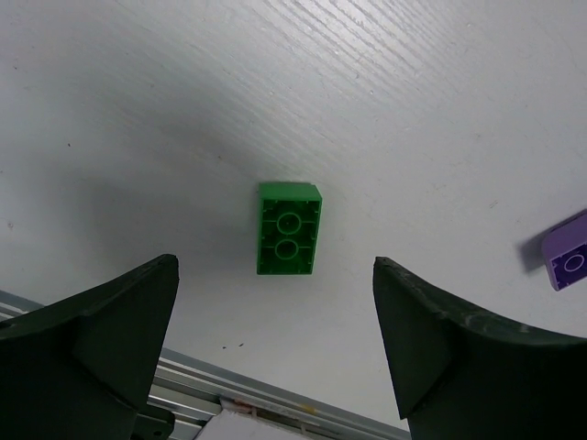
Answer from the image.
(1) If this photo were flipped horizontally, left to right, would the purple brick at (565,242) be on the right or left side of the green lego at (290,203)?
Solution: left
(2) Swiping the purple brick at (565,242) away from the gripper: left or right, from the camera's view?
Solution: right
